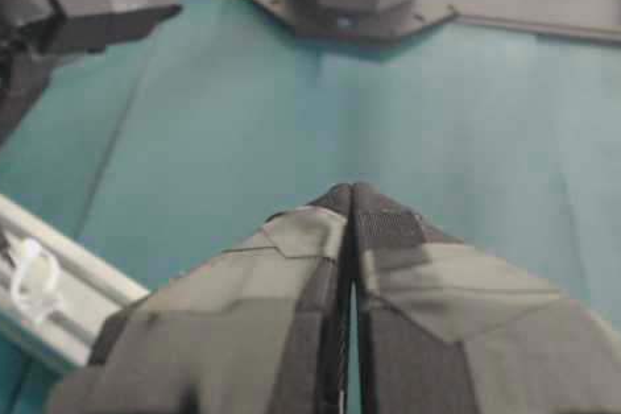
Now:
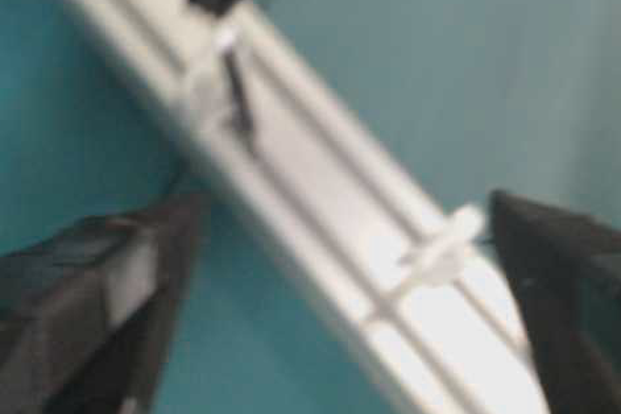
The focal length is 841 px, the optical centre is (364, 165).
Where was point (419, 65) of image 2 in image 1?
[199, 252]
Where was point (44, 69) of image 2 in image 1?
out of view
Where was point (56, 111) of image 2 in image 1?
out of view
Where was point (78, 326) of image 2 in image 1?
on the gripper
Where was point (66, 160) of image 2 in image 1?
out of view
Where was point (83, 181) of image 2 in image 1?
out of view
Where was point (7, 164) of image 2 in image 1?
out of view
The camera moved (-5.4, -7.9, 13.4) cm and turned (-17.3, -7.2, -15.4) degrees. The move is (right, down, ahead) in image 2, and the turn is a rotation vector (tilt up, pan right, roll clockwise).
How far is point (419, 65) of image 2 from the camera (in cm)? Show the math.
Match in image 1: (199, 252)
Lens distortion: small
Corrected for the turn = (199, 252) rotated by (17.3, 7.2, 15.4) degrees = (321, -34)
Parallax in y = -34 - 65 = -99 px
Pixels from centre = -34 - 165 = -199 px
Depth = (focal length · move down - pixels from centre · move ahead) / parallax = (841 · (-7.9) - (-199) · 13.4) / (-99) = (-6643.9 - (-2666.6)) / (-99) = -3977.3 / (-99) = 40.2 cm
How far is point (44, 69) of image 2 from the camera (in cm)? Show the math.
Match in image 1: out of view, so can't triangulate
Depth by eye ≈ 36.9 cm
